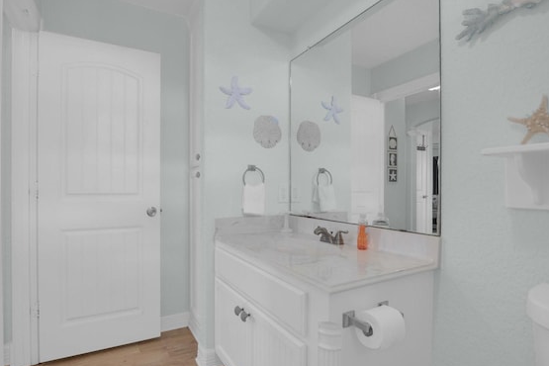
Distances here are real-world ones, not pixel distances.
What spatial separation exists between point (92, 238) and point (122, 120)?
838 millimetres

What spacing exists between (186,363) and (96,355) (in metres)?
0.64

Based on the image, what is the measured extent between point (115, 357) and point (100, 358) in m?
0.09

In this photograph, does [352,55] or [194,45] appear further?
[194,45]

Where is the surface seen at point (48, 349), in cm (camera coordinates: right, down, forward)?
(-144, 106, 182)

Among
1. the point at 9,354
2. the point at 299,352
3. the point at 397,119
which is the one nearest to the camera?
the point at 299,352

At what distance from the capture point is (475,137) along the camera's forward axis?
110 cm

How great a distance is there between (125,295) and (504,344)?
2110 millimetres

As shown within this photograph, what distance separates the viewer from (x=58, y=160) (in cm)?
189

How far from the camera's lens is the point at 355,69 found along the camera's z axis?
5.37 feet

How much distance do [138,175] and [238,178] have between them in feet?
2.53

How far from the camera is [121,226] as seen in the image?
2056 mm

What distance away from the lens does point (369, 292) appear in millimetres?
1018

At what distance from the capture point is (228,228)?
6.09 ft

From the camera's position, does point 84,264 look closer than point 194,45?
Yes

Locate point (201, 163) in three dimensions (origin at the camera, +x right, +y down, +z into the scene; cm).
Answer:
(-46, -12, 186)

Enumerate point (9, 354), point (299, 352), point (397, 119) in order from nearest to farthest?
point (299, 352), point (397, 119), point (9, 354)

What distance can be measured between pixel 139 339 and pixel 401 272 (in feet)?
6.25

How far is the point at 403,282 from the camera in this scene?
1.12m

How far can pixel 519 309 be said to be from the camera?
0.97m

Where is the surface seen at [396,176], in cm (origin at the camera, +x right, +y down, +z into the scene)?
(56, -3, 142)

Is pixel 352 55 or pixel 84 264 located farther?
pixel 84 264

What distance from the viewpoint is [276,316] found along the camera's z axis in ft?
3.78
